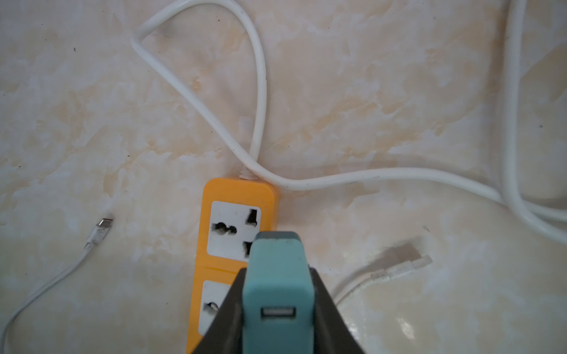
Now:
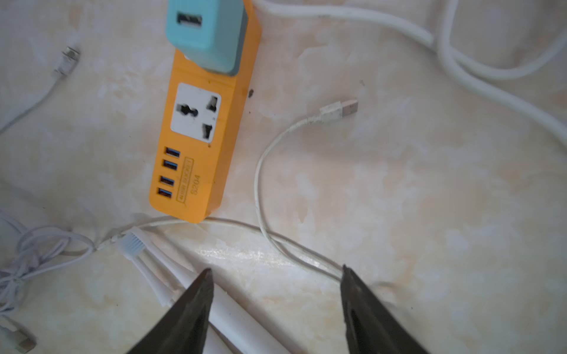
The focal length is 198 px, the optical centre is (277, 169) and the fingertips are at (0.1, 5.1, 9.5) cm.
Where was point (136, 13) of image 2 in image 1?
[171, 175]
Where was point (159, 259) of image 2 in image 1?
out of view
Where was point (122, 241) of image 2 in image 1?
out of view
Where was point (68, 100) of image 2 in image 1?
[99, 266]
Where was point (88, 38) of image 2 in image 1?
[122, 203]
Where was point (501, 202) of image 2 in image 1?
out of view
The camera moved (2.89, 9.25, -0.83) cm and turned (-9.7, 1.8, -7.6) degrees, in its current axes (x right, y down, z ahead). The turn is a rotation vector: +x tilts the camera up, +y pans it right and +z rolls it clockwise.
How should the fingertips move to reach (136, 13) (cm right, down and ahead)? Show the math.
Match in image 1: (171, 175)
Lens distortion: small, but non-square pixels can throw off triangulation
Depth by eye ≈ 17.4 cm
Right of the camera ≈ -12.3 cm
Down from the camera ≈ -12.9 cm
Offset = (right, down, depth) - fingertips = (-12.3, -12.9, 17.4) - (0.1, 5.1, 9.5) = (-12.4, -18.0, 7.9) cm
Between the fingers? no
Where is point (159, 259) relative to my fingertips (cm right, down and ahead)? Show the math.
Match in image 1: out of view, so can't triangulate
Depth by eye ≈ 18.6 cm
Right of the camera ≈ -11.0 cm
Down from the camera ≈ 7.8 cm
Offset = (right, down, depth) - fingertips = (-11.0, 7.8, 18.6) - (0.1, 5.1, 9.5) = (-11.1, 2.7, 9.1) cm
Between the fingers? no
